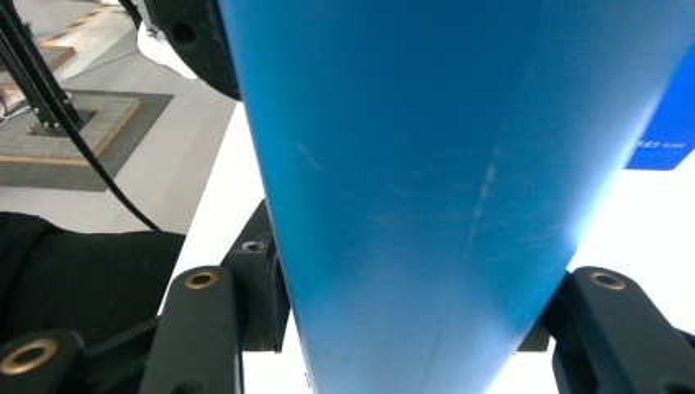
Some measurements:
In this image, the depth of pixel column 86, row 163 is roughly 1.312 m.
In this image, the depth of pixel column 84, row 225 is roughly 1.119 m.
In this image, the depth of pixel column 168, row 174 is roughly 1.319 m.
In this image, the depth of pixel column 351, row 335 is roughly 0.066 m.
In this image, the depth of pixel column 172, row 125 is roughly 1.539 m.
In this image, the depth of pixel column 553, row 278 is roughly 0.060 m.
